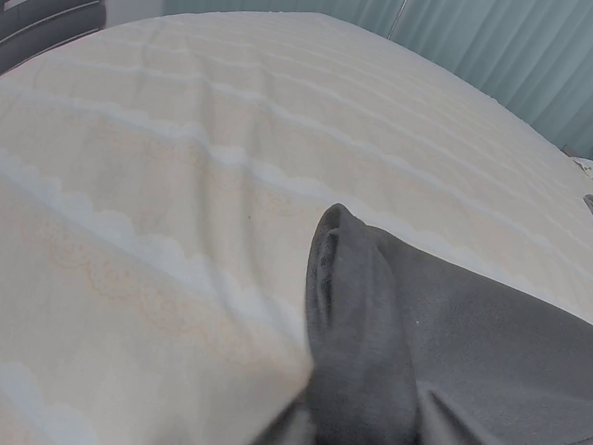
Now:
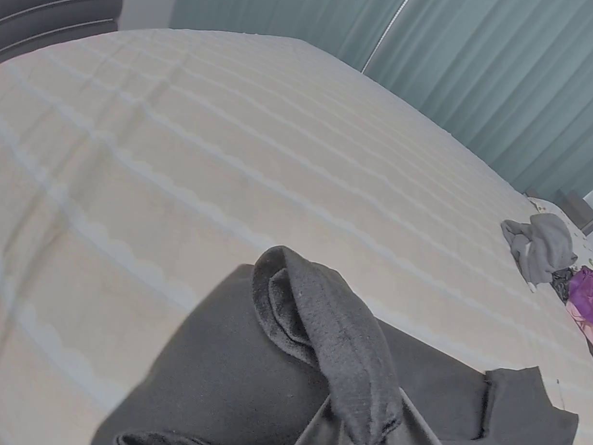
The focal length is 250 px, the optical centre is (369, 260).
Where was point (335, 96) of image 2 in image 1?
[414, 75]
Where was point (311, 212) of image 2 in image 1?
[522, 233]
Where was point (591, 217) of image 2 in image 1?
out of view
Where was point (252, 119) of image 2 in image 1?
[396, 115]
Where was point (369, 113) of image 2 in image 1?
[447, 91]
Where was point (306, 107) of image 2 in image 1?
[413, 93]
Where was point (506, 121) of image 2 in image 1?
[541, 80]
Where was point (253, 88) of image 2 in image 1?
[356, 73]
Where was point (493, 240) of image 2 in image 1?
[590, 220]
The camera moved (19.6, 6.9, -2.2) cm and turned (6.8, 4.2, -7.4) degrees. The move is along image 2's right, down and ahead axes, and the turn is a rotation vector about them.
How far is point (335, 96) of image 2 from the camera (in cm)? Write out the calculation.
Match in image 1: (414, 75)
Lens distortion: too large to triangulate
Estimated depth ≈ 55.5 cm
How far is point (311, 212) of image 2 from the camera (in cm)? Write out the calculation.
Match in image 1: (522, 233)
Lens distortion: too large to triangulate
Estimated depth ≈ 25.7 cm
